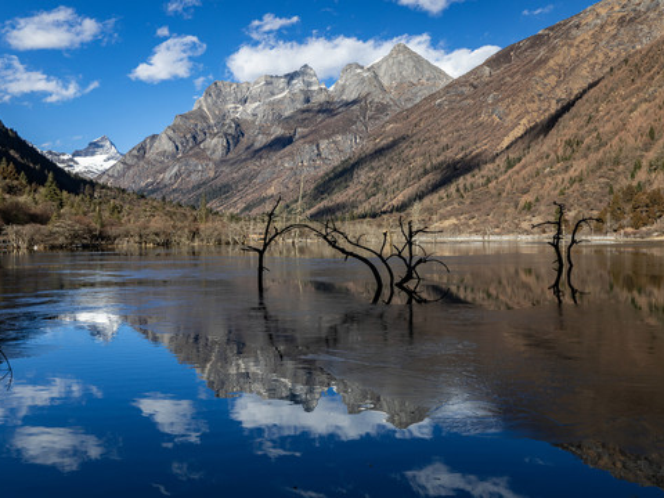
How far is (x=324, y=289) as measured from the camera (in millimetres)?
40547

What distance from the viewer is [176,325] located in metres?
25.9

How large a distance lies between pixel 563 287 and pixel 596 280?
643 cm

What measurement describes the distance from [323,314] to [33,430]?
17.0 metres

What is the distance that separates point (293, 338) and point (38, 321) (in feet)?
43.2

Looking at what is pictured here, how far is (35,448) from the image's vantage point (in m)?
11.2

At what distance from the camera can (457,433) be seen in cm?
1116

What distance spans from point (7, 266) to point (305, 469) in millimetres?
75113

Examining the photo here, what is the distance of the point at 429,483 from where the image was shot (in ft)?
29.7

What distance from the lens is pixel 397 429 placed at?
11.6m

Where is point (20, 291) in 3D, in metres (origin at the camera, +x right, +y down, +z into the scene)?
(-21.25, 2.89, 42.57)

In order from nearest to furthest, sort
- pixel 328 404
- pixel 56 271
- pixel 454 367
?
pixel 328 404 < pixel 454 367 < pixel 56 271

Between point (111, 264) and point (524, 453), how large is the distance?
7171cm

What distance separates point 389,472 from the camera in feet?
31.1

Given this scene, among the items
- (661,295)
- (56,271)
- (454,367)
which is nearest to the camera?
(454,367)

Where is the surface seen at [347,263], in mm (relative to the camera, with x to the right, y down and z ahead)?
(1978, 1786, 73394)

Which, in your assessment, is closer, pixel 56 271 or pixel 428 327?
pixel 428 327

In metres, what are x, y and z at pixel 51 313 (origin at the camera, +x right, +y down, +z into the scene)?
(-13.90, 3.21, 30.91)

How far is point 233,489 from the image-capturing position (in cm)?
908

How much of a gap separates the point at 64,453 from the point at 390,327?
14864 millimetres

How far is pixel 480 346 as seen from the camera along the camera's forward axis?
63.9ft

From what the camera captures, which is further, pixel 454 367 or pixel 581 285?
pixel 581 285

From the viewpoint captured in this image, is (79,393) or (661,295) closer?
(79,393)
